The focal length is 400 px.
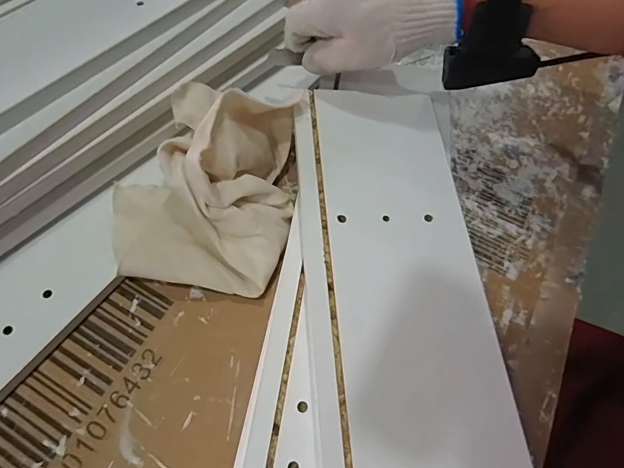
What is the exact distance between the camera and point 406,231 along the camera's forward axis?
0.288 metres

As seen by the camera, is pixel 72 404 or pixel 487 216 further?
pixel 487 216

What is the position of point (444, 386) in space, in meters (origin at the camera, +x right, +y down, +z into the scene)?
(0.081, 0.092, 0.245)

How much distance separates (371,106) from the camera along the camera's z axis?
339mm

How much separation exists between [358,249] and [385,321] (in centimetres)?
5.1

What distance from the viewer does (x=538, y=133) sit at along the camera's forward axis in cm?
40.5

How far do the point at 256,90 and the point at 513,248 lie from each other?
26.9 cm

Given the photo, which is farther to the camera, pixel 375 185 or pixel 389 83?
pixel 389 83

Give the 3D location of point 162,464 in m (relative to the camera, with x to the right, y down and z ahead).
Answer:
(-0.095, 0.146, 0.255)

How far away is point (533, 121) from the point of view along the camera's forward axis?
411 mm

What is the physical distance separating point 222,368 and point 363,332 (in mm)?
106

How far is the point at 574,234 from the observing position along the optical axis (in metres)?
0.360

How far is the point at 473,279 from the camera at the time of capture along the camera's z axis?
275 millimetres

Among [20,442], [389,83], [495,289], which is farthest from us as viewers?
[389,83]

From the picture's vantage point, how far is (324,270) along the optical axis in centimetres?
27.0

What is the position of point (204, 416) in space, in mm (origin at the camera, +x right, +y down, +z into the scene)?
(-72, 122, 270)

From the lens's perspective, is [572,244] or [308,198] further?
[572,244]

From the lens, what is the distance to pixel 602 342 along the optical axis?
382 mm

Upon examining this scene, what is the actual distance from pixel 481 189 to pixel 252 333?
0.241m

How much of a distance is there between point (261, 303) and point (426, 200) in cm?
14.7

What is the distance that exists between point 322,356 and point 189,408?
10.0 cm

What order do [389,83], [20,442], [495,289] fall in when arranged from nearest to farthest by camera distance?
1. [20,442]
2. [495,289]
3. [389,83]

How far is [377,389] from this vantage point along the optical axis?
240 mm
